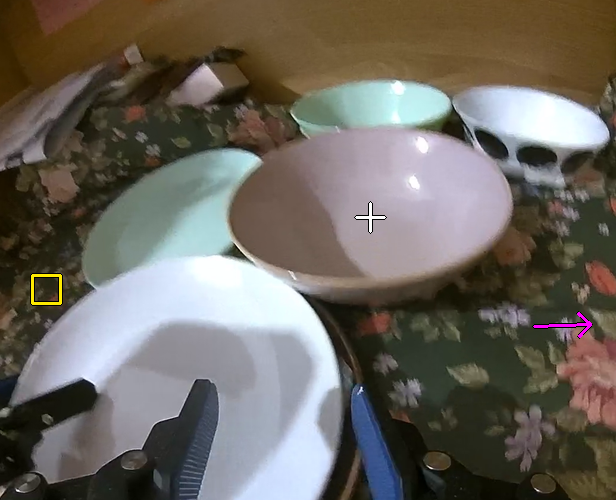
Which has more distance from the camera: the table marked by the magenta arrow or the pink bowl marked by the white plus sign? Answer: pink bowl
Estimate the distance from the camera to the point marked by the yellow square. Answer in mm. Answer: 293
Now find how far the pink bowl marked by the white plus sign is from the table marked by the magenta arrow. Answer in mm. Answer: 158
